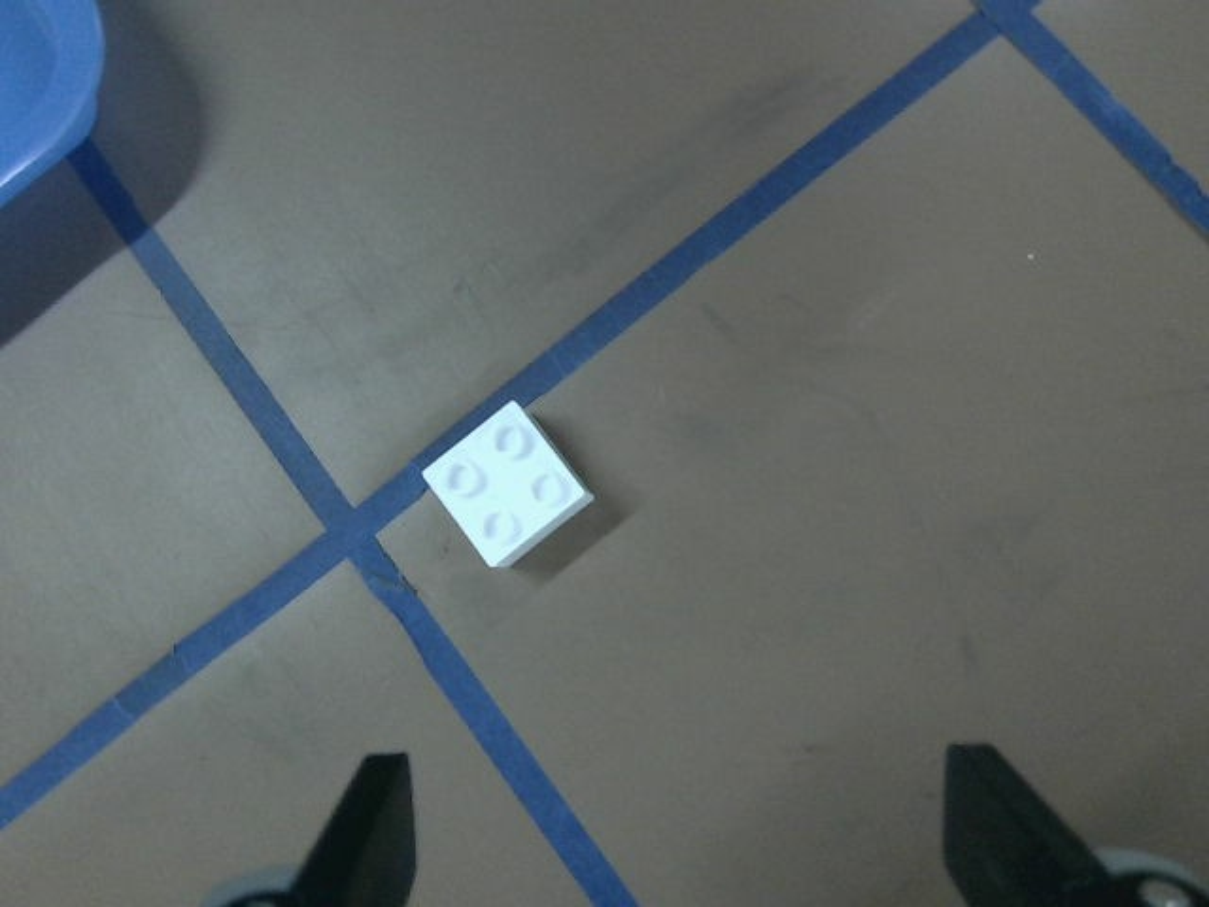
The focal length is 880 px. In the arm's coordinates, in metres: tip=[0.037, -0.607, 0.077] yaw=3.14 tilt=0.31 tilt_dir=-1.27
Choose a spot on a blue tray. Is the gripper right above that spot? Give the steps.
Blue tray: pixel (61, 33)
Spot straight below the gripper: (682, 722)
Gap right in the picture: about -0.167 m
Gap up in the picture: about 0.193 m
Picture right, in the arm's axes = (cos(yaw), sin(yaw)) = (cos(3.14), sin(3.14)) = (-1.000, 0.002)
Picture up, in the arm's axes = (-sin(yaw), cos(yaw)) = (-0.002, -1.000)
Move = gap right * picture right + gap up * picture up = -0.167 * (-1.000, 0.002) + 0.193 * (-0.002, -1.000) = (0.167, -0.193) m
Target = tip + move = (0.037, -0.607) + (0.167, -0.193) = (0.204, -0.800) m
Distance to move = sqrt(0.167^2 + (-0.193)^2) = 0.255 m
Lined up (within 0.02 m)? 0.255 >= 0.02, so no
